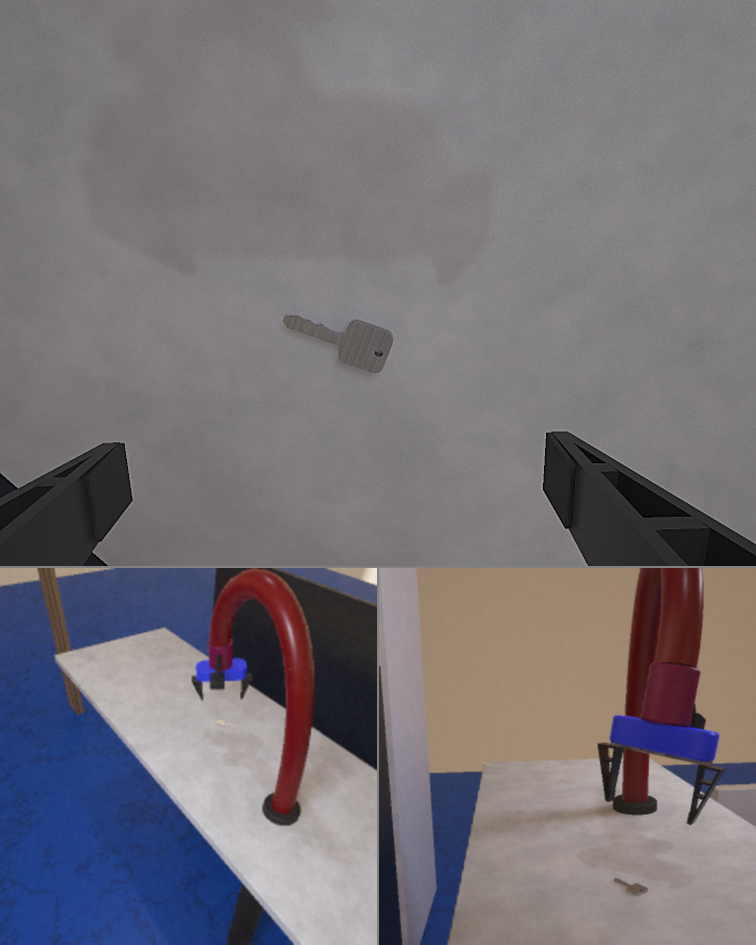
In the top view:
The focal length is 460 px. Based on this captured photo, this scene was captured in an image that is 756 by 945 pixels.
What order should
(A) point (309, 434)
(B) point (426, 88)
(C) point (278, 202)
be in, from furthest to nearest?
(A) point (309, 434)
(C) point (278, 202)
(B) point (426, 88)

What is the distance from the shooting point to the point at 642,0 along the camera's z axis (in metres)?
0.166

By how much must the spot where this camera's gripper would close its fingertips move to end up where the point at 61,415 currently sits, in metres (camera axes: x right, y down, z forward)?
(-0.166, 0.027, 0.137)

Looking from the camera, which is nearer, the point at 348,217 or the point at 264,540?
the point at 348,217

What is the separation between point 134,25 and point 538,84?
0.164 m

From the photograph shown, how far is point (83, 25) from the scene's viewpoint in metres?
0.188

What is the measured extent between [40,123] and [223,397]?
15.2 centimetres

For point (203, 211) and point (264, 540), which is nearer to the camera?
point (203, 211)

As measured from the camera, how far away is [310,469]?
9.81 inches

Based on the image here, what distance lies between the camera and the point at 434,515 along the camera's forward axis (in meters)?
0.251

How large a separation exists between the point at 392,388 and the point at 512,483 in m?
0.083

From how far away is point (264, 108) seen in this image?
0.627 ft

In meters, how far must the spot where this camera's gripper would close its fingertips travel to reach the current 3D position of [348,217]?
0.114

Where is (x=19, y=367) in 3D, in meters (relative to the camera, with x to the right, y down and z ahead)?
(-0.193, 0.046, 0.246)

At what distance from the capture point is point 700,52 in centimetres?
16.9

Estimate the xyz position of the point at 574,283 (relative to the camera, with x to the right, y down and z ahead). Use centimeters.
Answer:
(8.7, 0.0, 20.2)

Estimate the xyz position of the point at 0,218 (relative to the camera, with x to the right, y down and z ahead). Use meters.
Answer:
(-0.181, -0.031, 0.219)

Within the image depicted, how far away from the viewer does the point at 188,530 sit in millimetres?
273

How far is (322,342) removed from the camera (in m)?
0.224

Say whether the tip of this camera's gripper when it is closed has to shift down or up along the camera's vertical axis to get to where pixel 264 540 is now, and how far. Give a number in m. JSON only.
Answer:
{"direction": "down", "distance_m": 0.105}

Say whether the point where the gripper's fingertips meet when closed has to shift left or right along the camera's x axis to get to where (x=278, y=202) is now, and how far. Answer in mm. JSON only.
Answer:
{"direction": "left", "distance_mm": 34}

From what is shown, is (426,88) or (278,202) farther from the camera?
(278,202)

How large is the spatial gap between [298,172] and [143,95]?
0.072 metres

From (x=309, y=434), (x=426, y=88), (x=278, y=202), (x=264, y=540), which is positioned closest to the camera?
(x=426, y=88)

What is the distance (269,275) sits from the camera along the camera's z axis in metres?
0.215

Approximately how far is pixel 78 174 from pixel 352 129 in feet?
0.421

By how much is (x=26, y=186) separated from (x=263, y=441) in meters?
0.168
